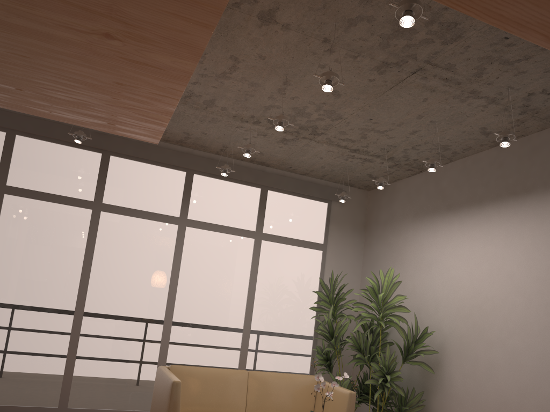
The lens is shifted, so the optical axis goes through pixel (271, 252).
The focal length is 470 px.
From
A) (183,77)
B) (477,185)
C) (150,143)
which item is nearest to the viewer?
(183,77)

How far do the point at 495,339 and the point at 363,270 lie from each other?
2.53 metres

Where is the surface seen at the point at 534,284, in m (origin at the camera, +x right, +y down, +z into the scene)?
(2.31, 0.28, 4.17)

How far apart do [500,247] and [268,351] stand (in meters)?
3.10

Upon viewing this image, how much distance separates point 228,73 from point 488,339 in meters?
3.43

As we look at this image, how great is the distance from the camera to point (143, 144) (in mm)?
5801

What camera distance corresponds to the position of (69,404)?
532cm

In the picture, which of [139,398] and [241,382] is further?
[139,398]

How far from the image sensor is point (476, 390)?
15.0 feet

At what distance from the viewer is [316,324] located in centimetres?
650

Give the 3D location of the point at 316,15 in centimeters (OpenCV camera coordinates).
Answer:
(29, -154, 310)

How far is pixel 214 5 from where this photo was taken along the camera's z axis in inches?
73.8

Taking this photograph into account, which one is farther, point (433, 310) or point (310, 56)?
point (433, 310)

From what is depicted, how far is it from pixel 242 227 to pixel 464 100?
10.4ft

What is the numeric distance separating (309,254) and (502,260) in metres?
2.63

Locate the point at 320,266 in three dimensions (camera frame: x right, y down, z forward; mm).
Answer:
(680, 200, 6603)

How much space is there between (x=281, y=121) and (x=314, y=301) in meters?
3.26

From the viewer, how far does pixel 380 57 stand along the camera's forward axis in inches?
137

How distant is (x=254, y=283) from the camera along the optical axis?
245 inches

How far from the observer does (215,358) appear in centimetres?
597

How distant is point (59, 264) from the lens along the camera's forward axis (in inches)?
212

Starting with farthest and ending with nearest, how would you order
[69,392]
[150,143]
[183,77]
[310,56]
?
1. [150,143]
2. [69,392]
3. [310,56]
4. [183,77]

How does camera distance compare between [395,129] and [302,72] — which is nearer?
[302,72]
